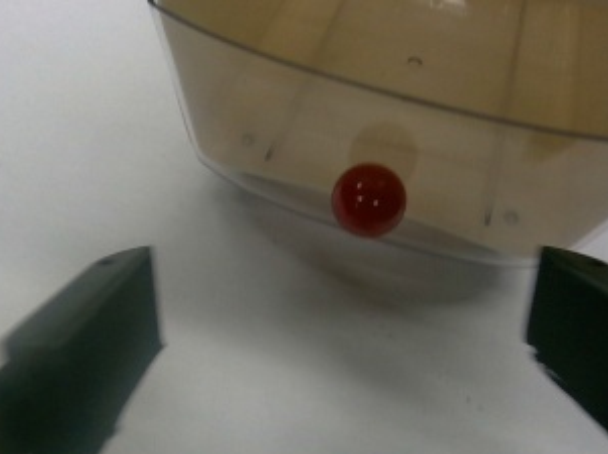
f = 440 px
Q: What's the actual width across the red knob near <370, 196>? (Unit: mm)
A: Something like 17 mm.
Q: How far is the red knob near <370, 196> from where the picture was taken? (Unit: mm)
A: I'd estimate 100 mm.
